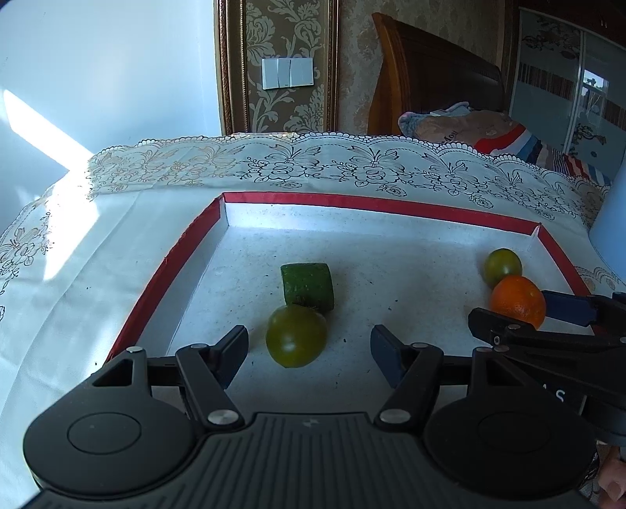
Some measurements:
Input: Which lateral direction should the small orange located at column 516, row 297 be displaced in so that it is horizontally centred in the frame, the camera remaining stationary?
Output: left
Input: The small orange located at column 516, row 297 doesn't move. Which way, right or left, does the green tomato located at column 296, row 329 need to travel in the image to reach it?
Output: right
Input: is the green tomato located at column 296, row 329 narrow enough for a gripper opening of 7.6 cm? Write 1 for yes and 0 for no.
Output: 1
